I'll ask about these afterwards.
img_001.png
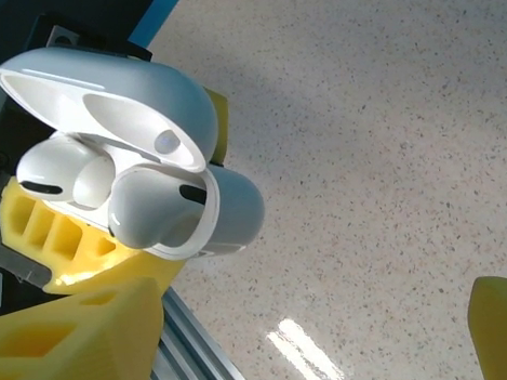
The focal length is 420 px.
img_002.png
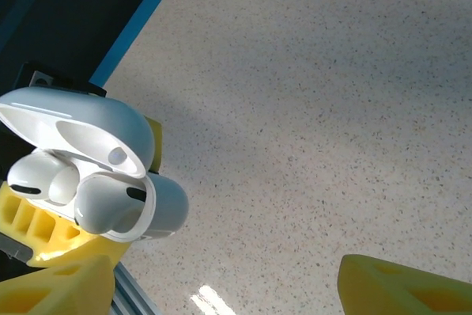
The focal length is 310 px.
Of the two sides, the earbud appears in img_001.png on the left.
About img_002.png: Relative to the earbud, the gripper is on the right.
